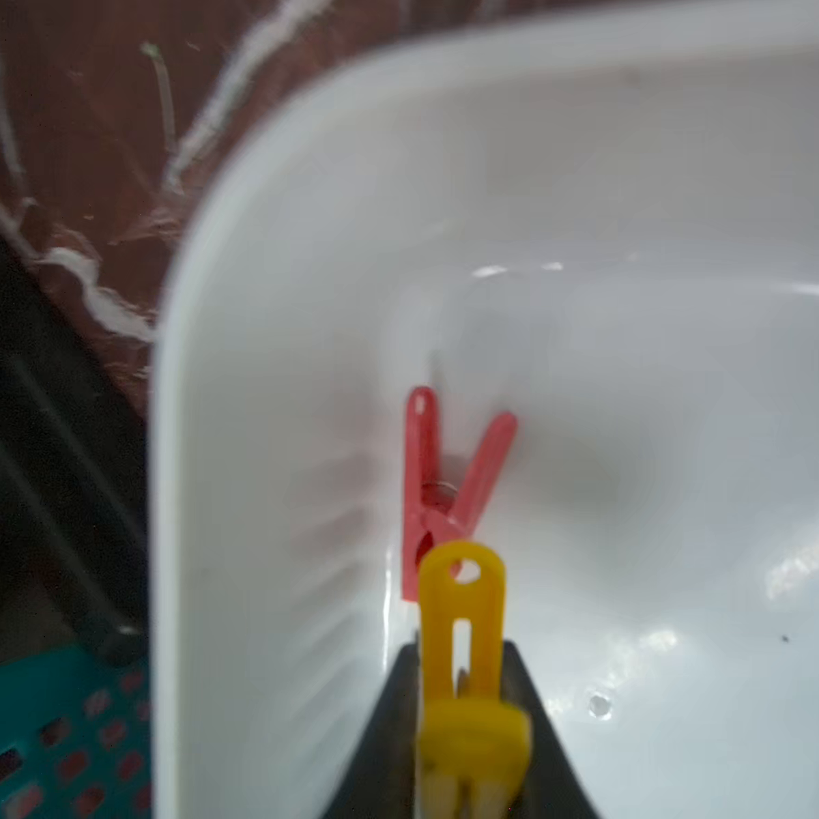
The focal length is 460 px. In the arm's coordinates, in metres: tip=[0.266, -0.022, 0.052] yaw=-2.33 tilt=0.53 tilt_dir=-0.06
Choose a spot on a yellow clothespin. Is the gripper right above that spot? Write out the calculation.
Yellow clothespin: at (463, 609)
Going straight down, the gripper lands at: (502, 588)
Gap right in the picture ≈ 0.006 m (measured parallel to the ground, though from here the point appears left of the landing spot)
Gap up in the picture ≈ 0.018 m (measured parallel to the ground, though from here the point appears below the landing spot)
Picture right, in the arm's axes = (cos(yaw), sin(yaw)) = (cos(-2.33), sin(-2.33)) = (-0.688, -0.725)
Picture up, in the arm's axes = (-sin(yaw), cos(yaw)) = (0.725, -0.688)
Move = gap right × picture right + gap up × picture up = 0.006 × (-0.688, -0.725) + 0.018 × (0.725, -0.688) = (0.009, -0.017) m
Target = tip + move = (0.266, -0.022) + (0.009, -0.017) = (0.275, -0.039) m
Distance to move = √(0.009² + (-0.017)²) = 0.019 m
Lined up (within 0.02 m)? 0.019 < 0.02, so yes
